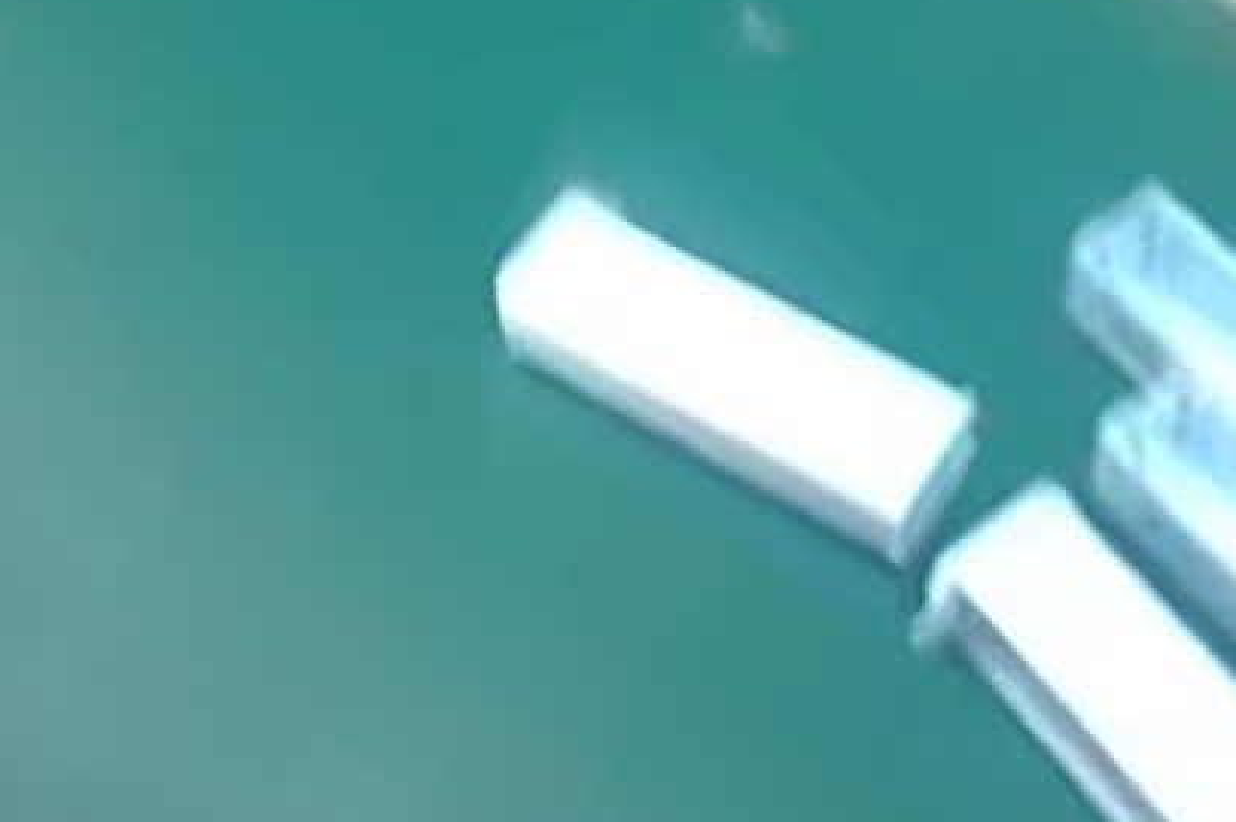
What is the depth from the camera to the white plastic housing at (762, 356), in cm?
49.8
